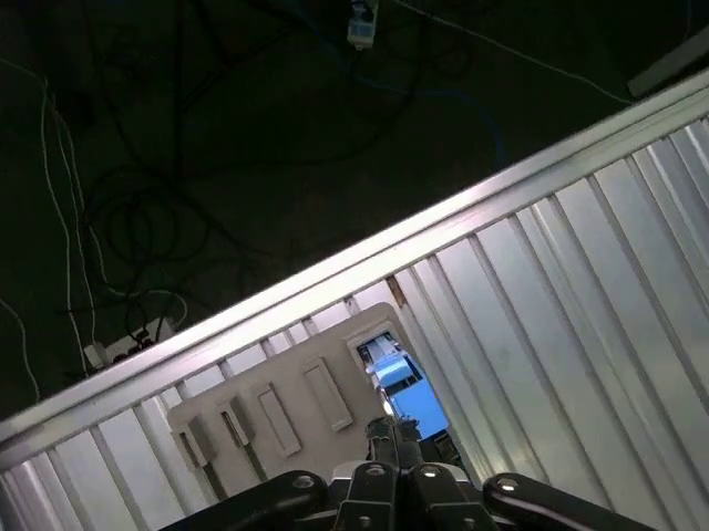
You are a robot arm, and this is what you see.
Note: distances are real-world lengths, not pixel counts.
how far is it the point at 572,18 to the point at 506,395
1.33 m.
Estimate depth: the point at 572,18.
1.27 m.
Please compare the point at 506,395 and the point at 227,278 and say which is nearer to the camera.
The point at 506,395.
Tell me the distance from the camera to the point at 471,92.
1.25 m.
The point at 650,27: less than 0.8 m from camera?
No.
